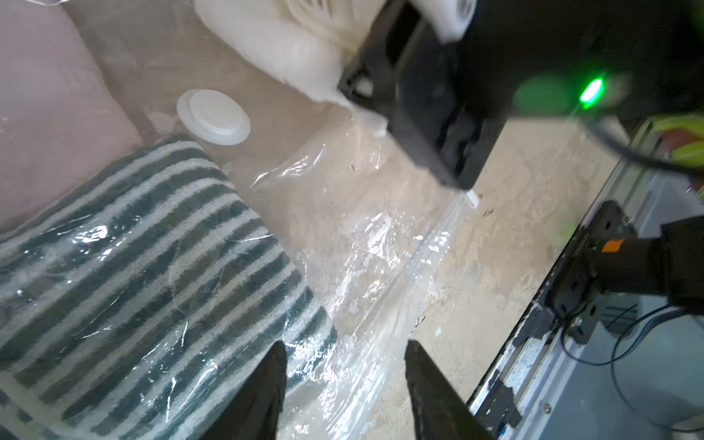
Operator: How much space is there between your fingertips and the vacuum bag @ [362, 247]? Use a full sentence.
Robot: Measured from the fingertips, the vacuum bag @ [362, 247] is 6.0 in away.
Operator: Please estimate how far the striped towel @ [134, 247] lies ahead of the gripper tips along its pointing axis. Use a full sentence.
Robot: The remaining forward travel before the fingers are even with the striped towel @ [134, 247] is 2.4 in.
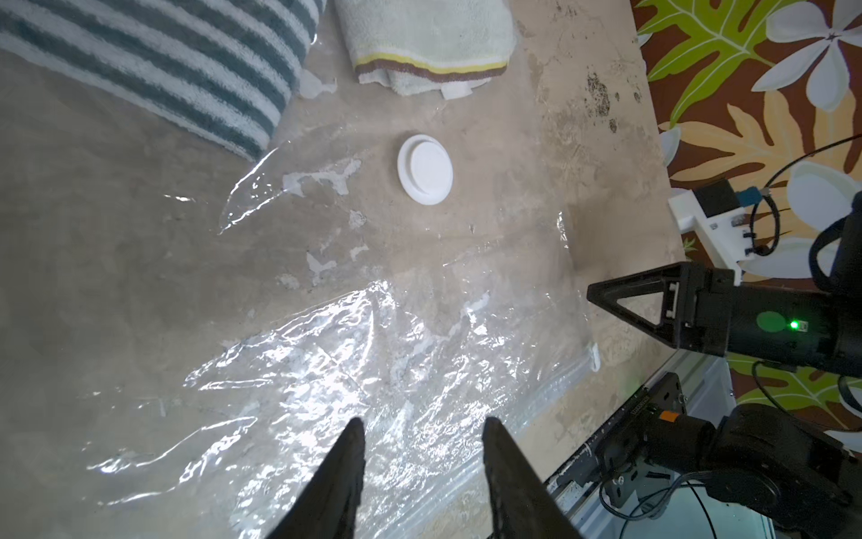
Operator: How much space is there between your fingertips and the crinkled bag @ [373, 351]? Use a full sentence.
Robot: Measured from the fingertips, the crinkled bag @ [373, 351] is 5.5 in away.
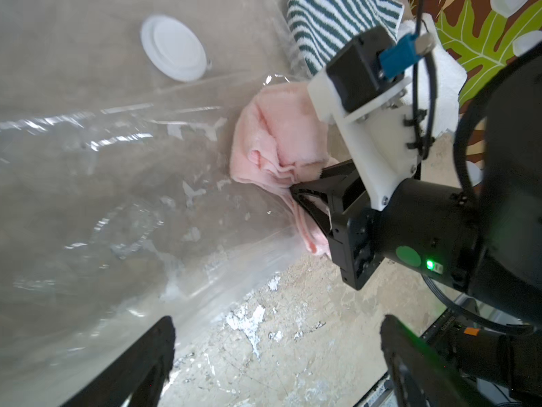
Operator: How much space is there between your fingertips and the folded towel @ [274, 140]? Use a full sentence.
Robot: Measured from the fingertips, the folded towel @ [274, 140] is 5.9 in away.
